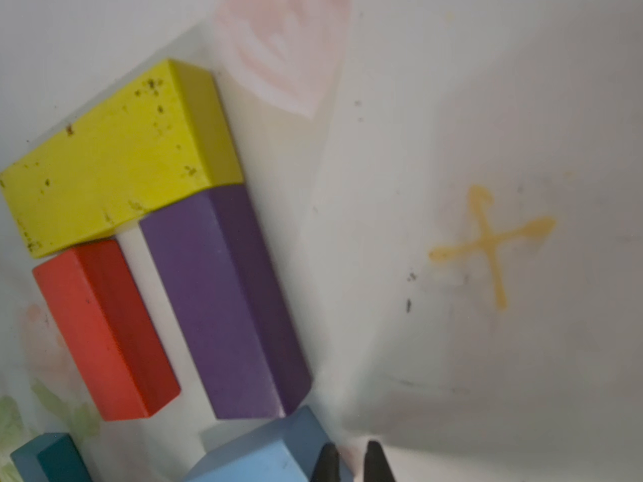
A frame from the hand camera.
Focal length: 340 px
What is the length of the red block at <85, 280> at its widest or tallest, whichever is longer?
6.0 centimeters or so.
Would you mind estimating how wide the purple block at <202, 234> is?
3.1 centimeters, roughly.
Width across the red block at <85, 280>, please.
I'd say 3.2 centimeters.
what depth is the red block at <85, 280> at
11.3 centimeters, roughly.
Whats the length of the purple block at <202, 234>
Maybe 6.0 centimeters.
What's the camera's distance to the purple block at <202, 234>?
8.8 centimeters or so.
